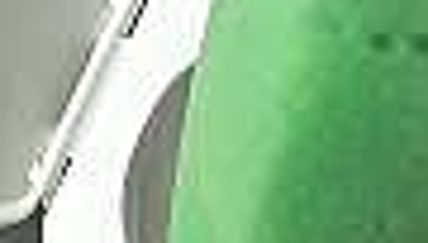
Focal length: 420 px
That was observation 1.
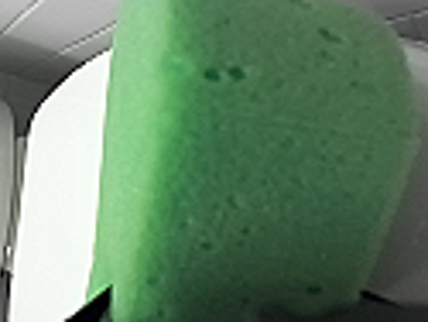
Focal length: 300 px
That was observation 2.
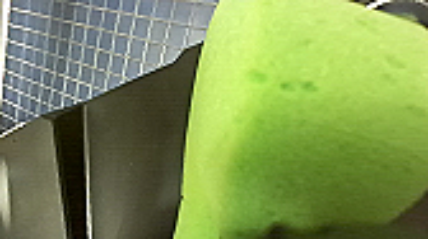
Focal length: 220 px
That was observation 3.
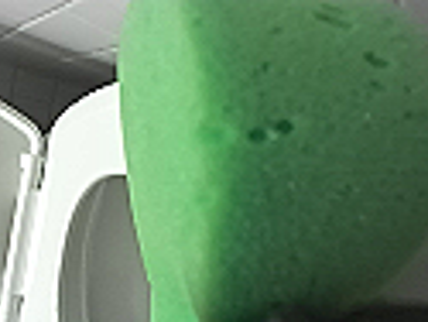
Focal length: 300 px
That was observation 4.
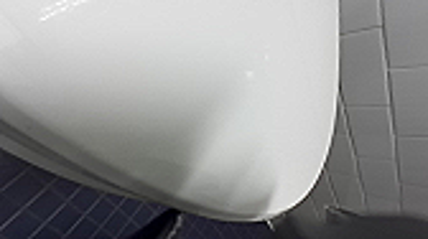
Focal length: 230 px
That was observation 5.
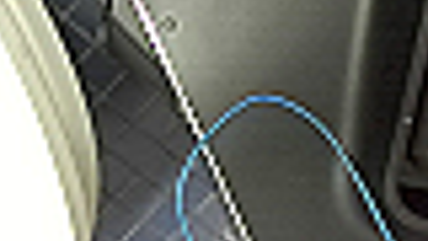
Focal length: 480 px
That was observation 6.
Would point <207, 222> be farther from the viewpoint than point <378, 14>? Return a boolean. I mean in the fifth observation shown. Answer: True
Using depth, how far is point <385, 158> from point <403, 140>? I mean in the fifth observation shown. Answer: I'd say 66 millimeters.
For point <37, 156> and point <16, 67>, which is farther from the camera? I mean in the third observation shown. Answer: Point <16, 67> is deeper.
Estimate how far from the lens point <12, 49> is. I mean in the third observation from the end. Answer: Roughly 445 millimeters.
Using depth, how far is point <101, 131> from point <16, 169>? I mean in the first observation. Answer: It comes to 94 millimeters.
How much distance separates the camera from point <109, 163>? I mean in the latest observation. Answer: Its depth is about 693 millimeters.
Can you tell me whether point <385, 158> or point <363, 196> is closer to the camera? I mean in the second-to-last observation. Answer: It's point <385, 158>.
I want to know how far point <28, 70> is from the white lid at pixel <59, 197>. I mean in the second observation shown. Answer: It comes to 371 millimeters.
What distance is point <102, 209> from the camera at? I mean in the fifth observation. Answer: 531 millimeters from the camera.
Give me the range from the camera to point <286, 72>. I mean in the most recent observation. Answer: Point <286, 72> sits about 359 millimeters away.
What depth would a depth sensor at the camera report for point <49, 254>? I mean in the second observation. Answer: Maybe 261 millimeters.
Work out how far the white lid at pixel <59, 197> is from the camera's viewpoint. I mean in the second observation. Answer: Depth: 255 millimeters.
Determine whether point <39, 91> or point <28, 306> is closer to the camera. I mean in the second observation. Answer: Point <28, 306> is in front.
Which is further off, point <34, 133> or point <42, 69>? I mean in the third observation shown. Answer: Point <42, 69> is farther.
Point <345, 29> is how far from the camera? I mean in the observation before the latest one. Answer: Estimated at 390 millimeters.
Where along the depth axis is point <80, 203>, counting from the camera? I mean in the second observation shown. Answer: The camera is 243 millimeters from point <80, 203>.
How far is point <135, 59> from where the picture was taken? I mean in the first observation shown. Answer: 390 millimeters.
